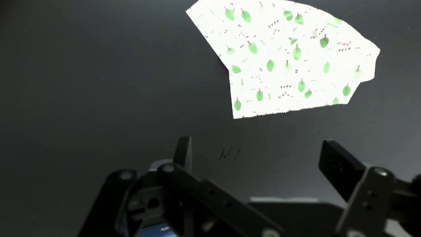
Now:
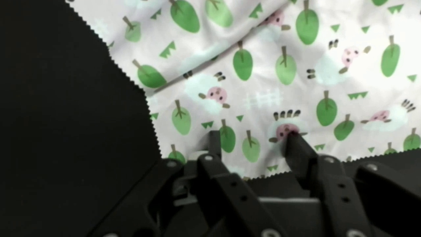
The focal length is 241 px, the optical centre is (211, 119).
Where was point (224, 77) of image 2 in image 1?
[262, 70]
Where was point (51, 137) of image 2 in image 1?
[185, 91]
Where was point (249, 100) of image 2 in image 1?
[271, 80]
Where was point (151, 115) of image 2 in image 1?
[229, 84]
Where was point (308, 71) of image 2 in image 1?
[295, 69]
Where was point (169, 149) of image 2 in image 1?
[234, 99]
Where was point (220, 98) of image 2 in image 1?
[259, 78]
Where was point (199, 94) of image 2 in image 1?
[251, 76]
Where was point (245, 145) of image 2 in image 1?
[267, 99]
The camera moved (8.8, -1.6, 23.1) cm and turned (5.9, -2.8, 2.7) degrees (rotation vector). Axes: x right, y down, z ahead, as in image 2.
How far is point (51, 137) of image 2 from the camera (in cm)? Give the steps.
In image 1: (185, 91)
Lens distortion: small
Without the rotation = (185, 91) rotated by (-5.9, 2.8, -2.7) degrees = (196, 117)
Shift in x = 196 - 51 = 145 px
Pixels from centre = 196 - 211 = -15 px
Depth = (focal length × move right - pixels from centre × move ahead) / shift = (241 × 8.8 - (-15) × 23.1) / 145 = (2120.8 - (-346.5)) / 145 = 2467.3 / 145 = 17.0 cm
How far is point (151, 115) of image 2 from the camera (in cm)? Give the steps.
In image 1: (229, 84)
Lens distortion: small
Without the rotation = (229, 84) rotated by (-5.9, 2.8, -2.7) degrees = (240, 108)
Shift in x = 240 - 151 = 89 px
Pixels from centre = 240 - 211 = 29 px
Depth = (focal length × move right - pixels from centre × move ahead) / shift = (241 × 8.8 - 29 × 23.1) / 89 = (2120.8 - 669.9) / 89 = 1450.9 / 89 = 16.3 cm
